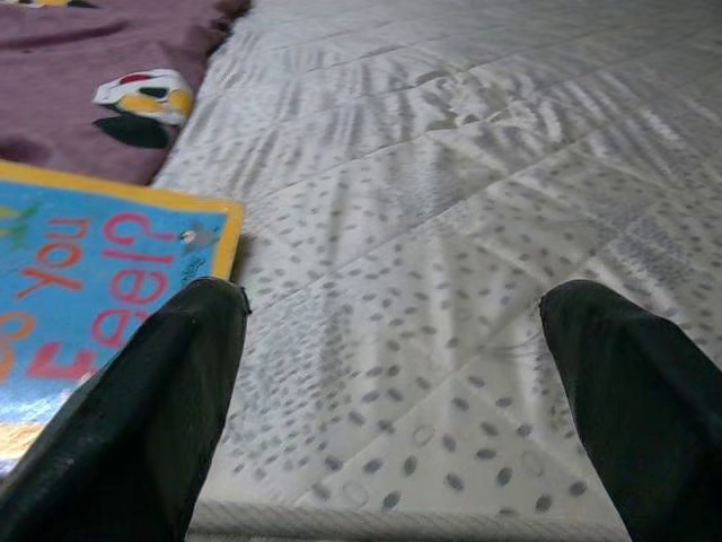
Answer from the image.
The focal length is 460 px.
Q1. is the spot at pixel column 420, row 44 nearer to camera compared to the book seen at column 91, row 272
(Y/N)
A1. N.

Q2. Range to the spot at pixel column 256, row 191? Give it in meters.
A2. ~0.350 meters.

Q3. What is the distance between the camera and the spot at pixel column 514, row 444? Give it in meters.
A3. ~0.211 meters.

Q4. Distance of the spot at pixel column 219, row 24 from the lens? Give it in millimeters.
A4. ~609 millimeters.

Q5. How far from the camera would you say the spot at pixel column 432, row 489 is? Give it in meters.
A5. ~0.194 meters.

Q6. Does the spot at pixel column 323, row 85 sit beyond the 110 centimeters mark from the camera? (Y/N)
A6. N.

